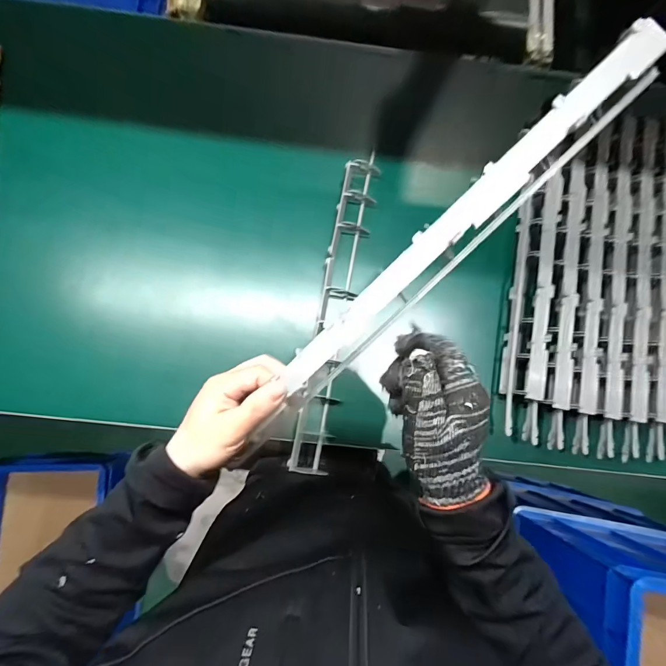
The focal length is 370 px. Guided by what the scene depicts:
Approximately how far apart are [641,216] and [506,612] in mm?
515

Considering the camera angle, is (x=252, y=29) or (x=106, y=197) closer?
(x=106, y=197)

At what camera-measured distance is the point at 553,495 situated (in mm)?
1000

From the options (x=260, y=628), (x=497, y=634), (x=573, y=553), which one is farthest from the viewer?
(x=573, y=553)

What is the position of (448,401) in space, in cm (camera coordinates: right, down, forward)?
(8.0, 4.8, 25.4)

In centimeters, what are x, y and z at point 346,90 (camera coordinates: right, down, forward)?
(2.7, -48.2, 72.4)

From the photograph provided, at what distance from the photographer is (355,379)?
0.463 metres

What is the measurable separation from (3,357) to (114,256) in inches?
7.28

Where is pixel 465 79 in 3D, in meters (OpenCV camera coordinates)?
(0.200, -0.381, 0.549)

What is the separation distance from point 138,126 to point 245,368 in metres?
0.543

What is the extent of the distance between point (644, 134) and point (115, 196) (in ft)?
2.515

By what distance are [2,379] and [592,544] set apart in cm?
93.1

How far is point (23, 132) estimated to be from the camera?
0.520 m

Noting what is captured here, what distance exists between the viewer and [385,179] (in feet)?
1.837

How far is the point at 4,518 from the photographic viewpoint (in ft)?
3.645

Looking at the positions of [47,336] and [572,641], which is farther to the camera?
[47,336]

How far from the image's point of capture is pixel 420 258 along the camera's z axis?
0.850 ft

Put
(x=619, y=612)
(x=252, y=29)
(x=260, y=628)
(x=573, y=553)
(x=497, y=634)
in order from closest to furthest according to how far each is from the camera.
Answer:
(x=260, y=628) → (x=497, y=634) → (x=619, y=612) → (x=573, y=553) → (x=252, y=29)

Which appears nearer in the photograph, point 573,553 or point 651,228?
point 651,228

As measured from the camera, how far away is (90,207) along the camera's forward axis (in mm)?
523

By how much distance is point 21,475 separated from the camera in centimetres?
114.7

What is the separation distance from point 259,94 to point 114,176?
0.333 meters

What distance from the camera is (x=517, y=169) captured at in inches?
9.83
